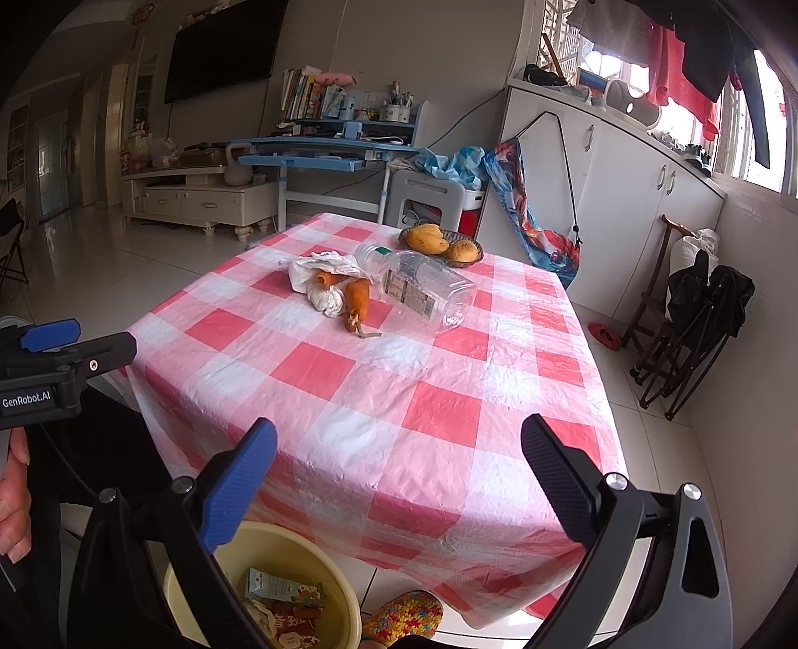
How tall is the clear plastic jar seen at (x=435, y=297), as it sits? 0.051m
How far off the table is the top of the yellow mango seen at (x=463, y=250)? 0.031m
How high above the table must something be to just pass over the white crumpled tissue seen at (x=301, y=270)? 0.046m
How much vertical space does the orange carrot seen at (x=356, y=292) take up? 0.020m
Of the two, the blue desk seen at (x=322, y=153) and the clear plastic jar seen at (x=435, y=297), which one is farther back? the blue desk
